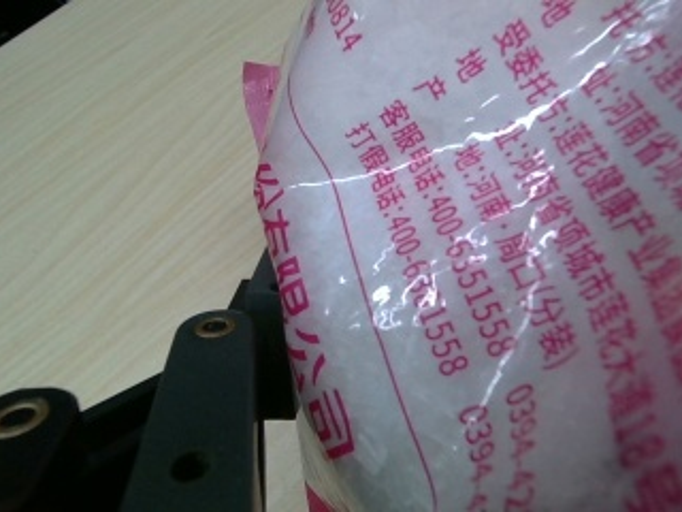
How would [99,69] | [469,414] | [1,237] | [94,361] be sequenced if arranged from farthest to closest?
[99,69] → [1,237] → [94,361] → [469,414]

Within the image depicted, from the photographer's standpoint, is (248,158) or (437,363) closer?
(437,363)

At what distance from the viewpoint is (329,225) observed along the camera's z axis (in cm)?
7.9

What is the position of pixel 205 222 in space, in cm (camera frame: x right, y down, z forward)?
(-6.0, -1.5, 20.9)

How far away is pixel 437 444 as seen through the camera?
63mm

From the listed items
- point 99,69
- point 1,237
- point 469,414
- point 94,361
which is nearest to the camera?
point 469,414

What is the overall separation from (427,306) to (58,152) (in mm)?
275

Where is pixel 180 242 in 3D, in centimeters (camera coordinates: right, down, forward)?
(-7.1, -0.6, 20.8)

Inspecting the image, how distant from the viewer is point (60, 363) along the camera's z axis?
7.59 inches

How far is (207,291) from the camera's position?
7.45 inches

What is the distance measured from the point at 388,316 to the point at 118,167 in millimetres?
223

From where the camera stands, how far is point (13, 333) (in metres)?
0.209

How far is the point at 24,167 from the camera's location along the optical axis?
273 millimetres

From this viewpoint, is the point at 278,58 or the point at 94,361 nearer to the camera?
the point at 94,361

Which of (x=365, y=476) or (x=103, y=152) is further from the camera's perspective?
(x=103, y=152)

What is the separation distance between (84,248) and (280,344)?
0.180 metres

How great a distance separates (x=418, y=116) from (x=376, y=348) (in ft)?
0.134

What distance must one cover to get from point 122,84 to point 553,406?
307 mm

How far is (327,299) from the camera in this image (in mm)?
75

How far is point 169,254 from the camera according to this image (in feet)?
0.675

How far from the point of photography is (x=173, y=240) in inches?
8.25

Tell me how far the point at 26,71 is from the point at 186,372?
36.5 cm

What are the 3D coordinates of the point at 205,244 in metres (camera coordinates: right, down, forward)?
(-0.058, -0.005, 0.203)
